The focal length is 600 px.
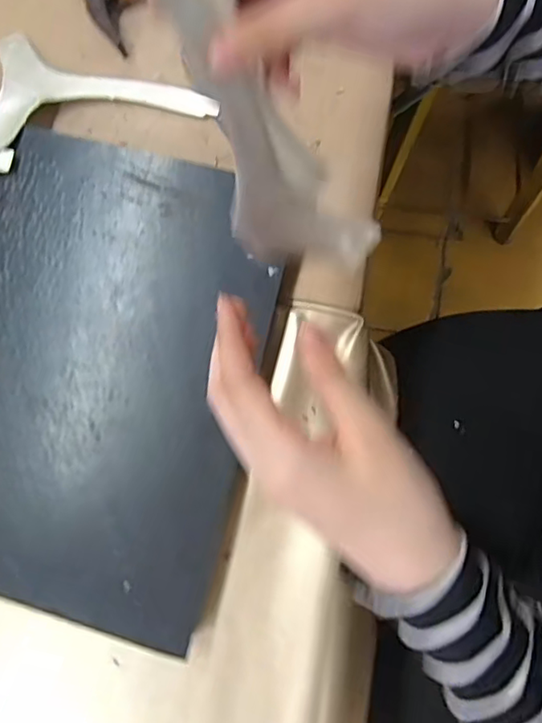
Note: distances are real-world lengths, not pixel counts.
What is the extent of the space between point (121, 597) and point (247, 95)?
0.299m

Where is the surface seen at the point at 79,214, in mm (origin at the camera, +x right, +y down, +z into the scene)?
(-134, -107, 411)

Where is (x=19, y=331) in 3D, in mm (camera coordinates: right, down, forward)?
(-169, -25, 408)

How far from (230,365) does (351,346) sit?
0.151m

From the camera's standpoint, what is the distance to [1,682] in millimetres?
410

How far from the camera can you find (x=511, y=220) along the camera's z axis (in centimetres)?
103.9

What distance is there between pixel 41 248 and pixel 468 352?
401 mm

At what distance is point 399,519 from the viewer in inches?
10.46

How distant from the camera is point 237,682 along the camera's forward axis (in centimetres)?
40.1

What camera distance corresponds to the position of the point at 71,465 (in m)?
0.395

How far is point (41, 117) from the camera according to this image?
0.426 metres

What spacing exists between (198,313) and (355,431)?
0.170 m

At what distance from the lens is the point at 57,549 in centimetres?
39.2

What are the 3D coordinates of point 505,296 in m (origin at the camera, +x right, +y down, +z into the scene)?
(0.440, -0.132, 1.115)

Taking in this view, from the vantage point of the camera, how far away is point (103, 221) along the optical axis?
0.410m

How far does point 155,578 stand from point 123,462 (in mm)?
70

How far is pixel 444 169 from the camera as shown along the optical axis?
3.261ft
